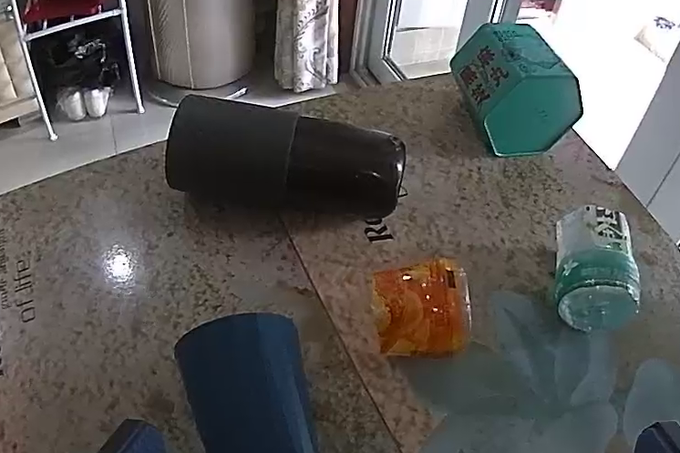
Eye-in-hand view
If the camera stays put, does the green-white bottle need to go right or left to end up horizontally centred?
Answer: left
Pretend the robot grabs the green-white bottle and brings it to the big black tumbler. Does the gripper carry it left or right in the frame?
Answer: left
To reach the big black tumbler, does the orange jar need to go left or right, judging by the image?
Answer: left
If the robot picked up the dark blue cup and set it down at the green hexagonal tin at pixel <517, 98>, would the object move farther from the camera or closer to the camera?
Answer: farther
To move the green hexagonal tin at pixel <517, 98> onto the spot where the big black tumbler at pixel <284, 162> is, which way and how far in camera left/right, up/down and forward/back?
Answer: 18.4 cm to the left; 7.1 cm down; 7.5 cm back
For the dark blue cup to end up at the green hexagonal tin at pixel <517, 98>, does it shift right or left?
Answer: right
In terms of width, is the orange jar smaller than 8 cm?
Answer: yep
